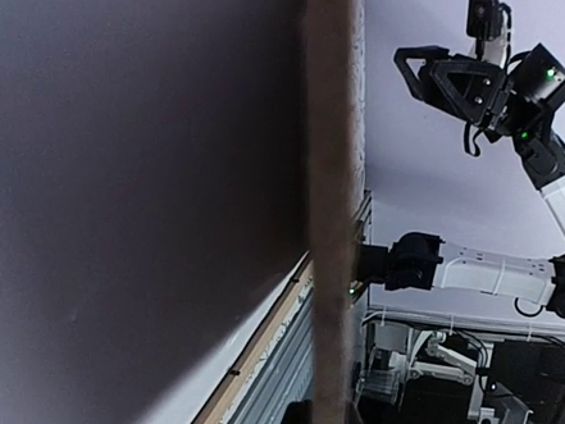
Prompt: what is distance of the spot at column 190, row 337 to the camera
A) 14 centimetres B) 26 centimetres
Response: B

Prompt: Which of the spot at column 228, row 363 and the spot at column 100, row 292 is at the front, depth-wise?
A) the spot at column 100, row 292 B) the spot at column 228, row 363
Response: A

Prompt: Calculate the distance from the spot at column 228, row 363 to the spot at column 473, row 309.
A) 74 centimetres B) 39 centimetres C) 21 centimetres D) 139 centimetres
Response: A

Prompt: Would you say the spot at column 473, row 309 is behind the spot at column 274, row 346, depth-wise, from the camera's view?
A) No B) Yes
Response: B

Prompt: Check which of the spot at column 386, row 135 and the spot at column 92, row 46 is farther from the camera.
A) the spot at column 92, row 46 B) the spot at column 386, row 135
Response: B

